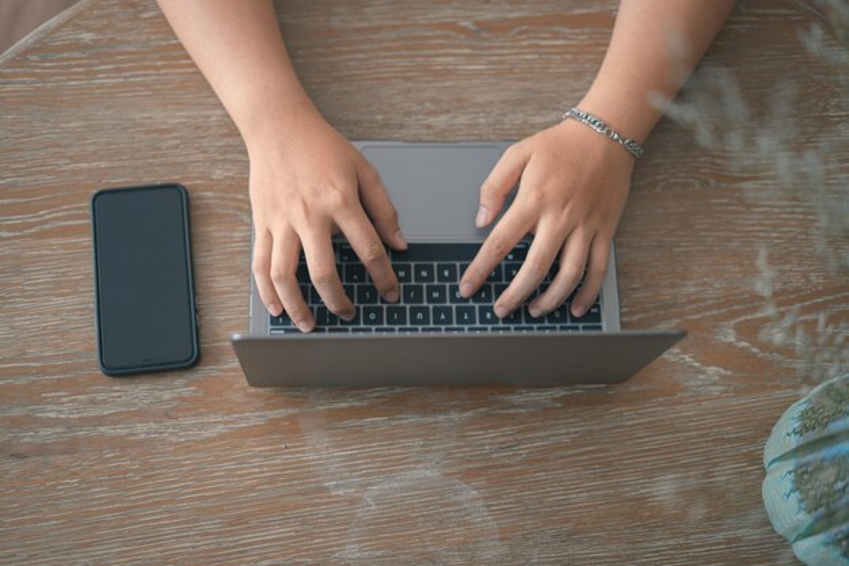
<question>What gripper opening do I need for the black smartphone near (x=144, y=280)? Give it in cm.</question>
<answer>7.7</answer>
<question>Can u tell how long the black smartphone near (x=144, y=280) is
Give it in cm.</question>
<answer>14.8</answer>
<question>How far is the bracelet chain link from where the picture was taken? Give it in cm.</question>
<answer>97.7</answer>
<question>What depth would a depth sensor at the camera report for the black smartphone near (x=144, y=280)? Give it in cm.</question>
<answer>93.9</answer>
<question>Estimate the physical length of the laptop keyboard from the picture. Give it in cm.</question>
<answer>25.7</answer>
